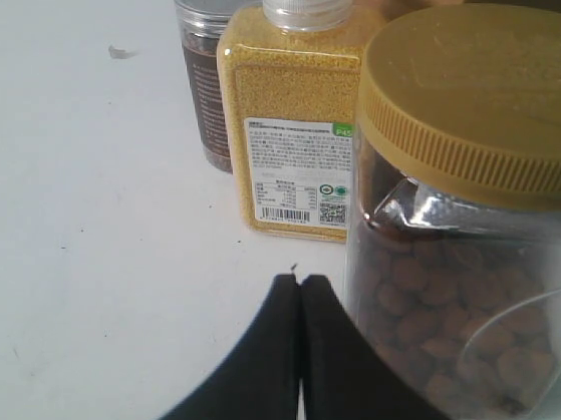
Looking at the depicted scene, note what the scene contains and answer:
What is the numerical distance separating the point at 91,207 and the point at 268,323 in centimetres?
27.6

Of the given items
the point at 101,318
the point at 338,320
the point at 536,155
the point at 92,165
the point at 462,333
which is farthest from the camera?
the point at 92,165

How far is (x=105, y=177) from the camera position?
1.182 ft

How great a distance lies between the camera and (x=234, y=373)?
0.078 meters

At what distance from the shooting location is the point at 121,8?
22.51 inches

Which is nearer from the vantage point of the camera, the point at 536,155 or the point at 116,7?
the point at 536,155

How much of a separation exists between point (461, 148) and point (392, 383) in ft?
0.229

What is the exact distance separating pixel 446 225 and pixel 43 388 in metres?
0.210

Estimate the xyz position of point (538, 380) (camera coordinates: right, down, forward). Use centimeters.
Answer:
(10.1, 6.7, 19.7)

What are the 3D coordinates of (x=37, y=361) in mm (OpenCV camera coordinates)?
(-122, 76, 260)

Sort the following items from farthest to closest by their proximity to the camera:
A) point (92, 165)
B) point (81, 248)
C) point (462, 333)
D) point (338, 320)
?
point (92, 165) → point (81, 248) → point (462, 333) → point (338, 320)

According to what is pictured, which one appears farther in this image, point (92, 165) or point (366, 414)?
point (92, 165)

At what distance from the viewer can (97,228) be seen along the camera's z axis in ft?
1.066

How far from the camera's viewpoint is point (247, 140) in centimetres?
25.4

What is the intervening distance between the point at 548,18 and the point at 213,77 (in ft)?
0.611

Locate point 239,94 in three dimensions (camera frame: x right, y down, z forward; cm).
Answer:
(-2.0, -5.5, 23.4)

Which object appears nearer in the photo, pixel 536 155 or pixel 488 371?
pixel 536 155

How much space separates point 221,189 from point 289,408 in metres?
0.283

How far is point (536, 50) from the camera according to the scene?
15.4cm

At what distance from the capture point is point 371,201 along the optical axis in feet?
0.504

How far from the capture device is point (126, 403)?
0.242m

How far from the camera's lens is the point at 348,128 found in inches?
9.20

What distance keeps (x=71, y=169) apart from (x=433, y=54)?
295 mm
